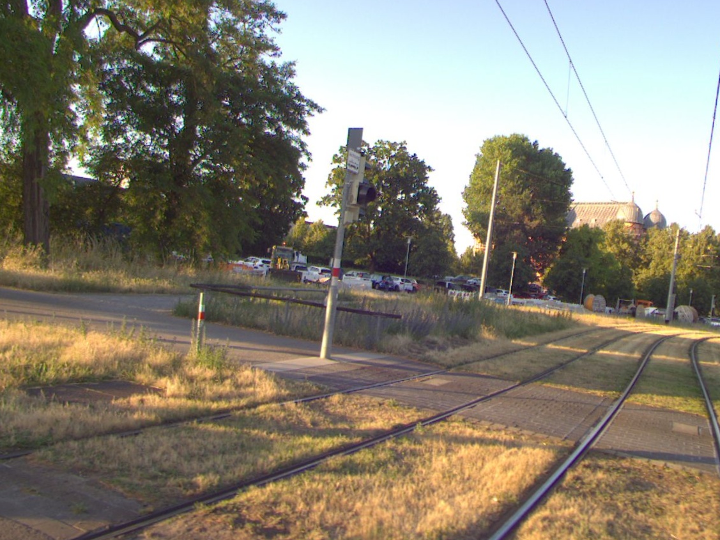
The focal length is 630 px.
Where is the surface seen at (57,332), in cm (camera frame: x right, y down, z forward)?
(-406, 82, 896)

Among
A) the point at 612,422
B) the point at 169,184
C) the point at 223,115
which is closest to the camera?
the point at 612,422

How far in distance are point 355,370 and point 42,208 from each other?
1411 centimetres

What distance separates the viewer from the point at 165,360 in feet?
26.4

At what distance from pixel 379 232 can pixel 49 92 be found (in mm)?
59613

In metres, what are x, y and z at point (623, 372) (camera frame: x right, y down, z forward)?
(6.45, 2.41, 14.87)

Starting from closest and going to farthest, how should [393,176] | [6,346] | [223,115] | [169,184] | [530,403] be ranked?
[6,346] → [530,403] → [169,184] → [223,115] → [393,176]

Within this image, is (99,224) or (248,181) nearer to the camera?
(248,181)

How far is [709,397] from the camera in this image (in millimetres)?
12274

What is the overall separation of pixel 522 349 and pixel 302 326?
24.3 ft

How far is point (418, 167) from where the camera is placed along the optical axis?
71036 millimetres

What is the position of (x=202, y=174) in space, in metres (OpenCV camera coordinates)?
(-6.62, -3.93, 27.73)

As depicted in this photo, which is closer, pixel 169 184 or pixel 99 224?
pixel 169 184

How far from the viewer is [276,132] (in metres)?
29.1

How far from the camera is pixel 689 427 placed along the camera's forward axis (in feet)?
27.8

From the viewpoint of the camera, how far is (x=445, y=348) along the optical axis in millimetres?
14551

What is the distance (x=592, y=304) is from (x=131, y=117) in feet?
185

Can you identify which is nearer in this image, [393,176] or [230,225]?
[230,225]

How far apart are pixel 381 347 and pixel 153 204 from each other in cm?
1718

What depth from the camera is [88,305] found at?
1380cm

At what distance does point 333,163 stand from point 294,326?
61286mm

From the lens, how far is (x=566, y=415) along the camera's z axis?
8279mm

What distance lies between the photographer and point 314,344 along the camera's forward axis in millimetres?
12287
